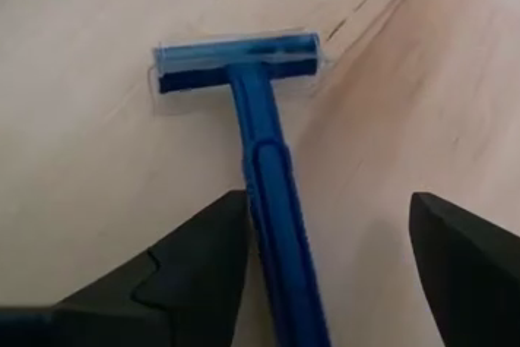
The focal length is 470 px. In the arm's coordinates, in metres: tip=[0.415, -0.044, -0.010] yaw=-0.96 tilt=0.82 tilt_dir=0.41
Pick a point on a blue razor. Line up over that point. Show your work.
Blue razor: pixel (262, 147)
Where the gripper would land: (332, 217)
Gap right in the image ≈ -0.018 m
Gap up in the image ≈ 0.010 m
Image right, in the arm's axes = (cos(yaw), sin(yaw)) = (cos(-0.96), sin(-0.96)) = (0.574, -0.819)
Image up, in the arm's axes = (-sin(yaw), cos(yaw)) = (0.819, 0.574)
Move = gap right * image right + gap up * image up = -0.018 * (0.574, -0.819) + 0.010 * (0.819, 0.574) = (-0.002, 0.020) m
Goal = tip + move = (0.415, -0.044) + (-0.002, 0.020) = (0.413, -0.024) m
Length of the move = sqrt((-0.002)^2 + 0.020^2) = 0.02010 m
Lined up before the move (within 0.02 m)? 0.02010 >= 0.02, so no
